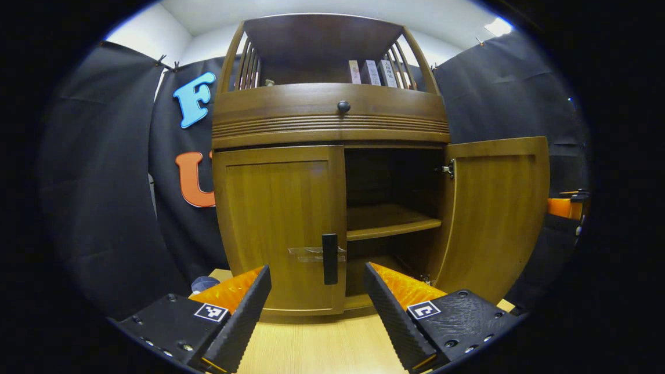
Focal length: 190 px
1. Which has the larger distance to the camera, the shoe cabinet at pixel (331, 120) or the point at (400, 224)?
the point at (400, 224)
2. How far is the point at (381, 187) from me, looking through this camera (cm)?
78.3 centimeters
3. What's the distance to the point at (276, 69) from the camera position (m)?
0.657 meters
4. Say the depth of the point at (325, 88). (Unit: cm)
34.0 centimeters
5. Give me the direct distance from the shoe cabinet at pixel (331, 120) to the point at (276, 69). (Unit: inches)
23.7 inches
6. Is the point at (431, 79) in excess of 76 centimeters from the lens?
no
